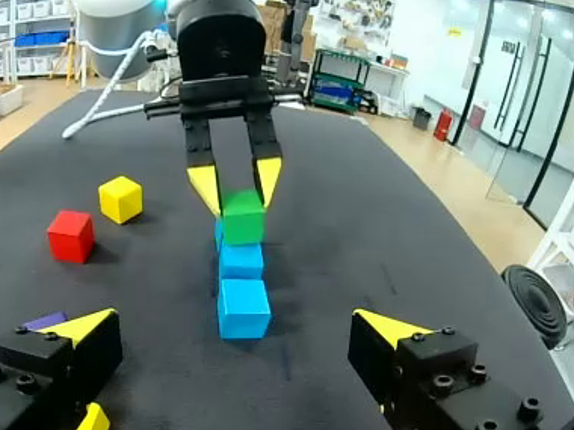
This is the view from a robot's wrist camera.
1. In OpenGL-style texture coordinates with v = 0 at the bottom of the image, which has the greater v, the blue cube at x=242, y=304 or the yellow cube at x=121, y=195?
the yellow cube
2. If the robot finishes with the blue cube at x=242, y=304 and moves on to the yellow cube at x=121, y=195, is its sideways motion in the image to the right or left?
left
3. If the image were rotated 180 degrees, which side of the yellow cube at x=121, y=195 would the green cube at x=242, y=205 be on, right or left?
left
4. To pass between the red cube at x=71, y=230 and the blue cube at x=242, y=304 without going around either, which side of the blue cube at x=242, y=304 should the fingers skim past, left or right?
left
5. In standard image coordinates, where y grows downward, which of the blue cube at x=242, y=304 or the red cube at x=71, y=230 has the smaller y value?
the red cube
